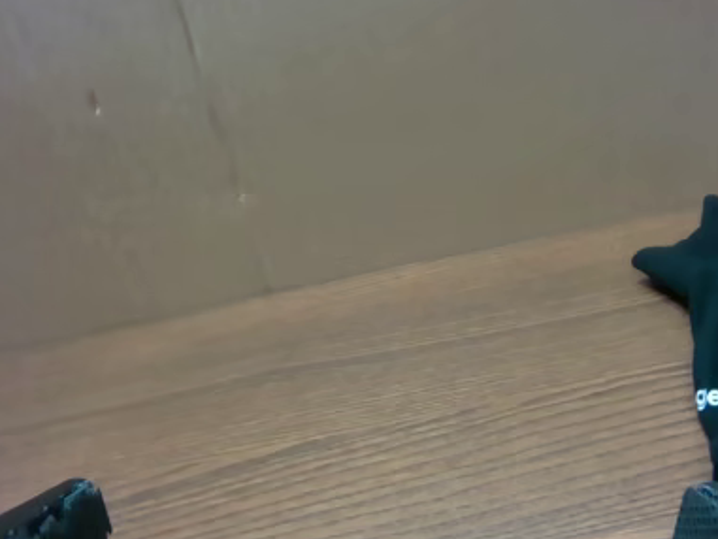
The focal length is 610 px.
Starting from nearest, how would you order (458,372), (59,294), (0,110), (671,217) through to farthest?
(458,372) < (0,110) < (671,217) < (59,294)

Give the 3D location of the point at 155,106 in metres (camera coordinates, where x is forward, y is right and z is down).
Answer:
(0.563, -0.182, -0.146)

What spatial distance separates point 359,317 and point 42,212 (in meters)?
0.322

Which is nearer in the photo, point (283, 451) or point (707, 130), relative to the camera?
point (283, 451)

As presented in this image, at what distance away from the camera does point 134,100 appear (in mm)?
561

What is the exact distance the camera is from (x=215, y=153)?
1.907ft

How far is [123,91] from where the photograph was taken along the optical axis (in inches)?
21.92

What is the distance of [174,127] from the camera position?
571 millimetres

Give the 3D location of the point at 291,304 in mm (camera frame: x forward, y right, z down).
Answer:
(617, -67, 35)

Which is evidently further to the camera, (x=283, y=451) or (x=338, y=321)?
(x=338, y=321)

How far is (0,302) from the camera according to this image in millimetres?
641

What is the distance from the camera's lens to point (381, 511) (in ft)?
1.105

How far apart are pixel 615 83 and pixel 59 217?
0.542 meters

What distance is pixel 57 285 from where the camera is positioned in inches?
24.98

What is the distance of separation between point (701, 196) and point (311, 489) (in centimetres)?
49.4

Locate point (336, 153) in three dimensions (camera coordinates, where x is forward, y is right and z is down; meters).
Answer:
(0.583, -0.020, -0.109)

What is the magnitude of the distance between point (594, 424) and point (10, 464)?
425 millimetres

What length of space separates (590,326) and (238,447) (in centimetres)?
27.2

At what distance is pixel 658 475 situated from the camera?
312mm

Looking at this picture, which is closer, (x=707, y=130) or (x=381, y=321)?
(x=381, y=321)

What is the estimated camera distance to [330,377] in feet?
1.558

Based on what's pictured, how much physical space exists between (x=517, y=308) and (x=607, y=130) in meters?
0.209

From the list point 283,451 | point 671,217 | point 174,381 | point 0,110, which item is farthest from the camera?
point 671,217
